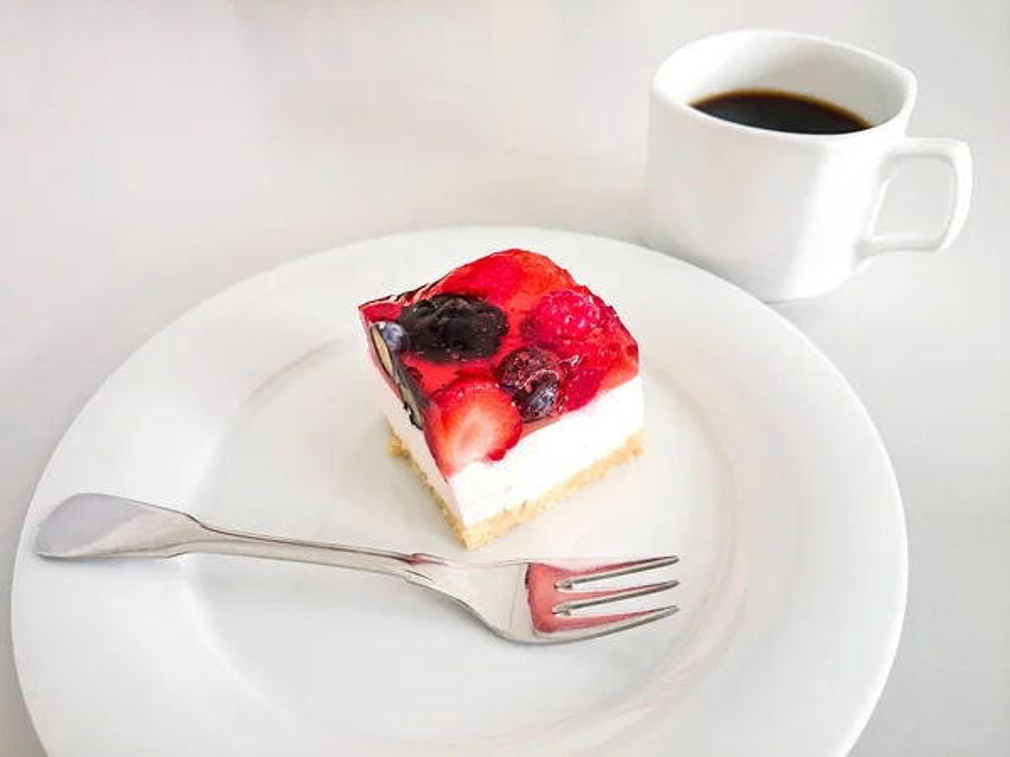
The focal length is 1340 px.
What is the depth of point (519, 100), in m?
0.496
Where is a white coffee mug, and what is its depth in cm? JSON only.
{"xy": [783, 175], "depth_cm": 36.6}
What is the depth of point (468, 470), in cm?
33.3
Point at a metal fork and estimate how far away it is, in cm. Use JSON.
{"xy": [470, 586], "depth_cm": 32.1}
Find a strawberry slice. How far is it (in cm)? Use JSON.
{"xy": [472, 424], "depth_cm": 32.7}
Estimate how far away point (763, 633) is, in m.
0.302
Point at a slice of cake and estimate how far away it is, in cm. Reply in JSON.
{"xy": [504, 387], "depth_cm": 32.9}
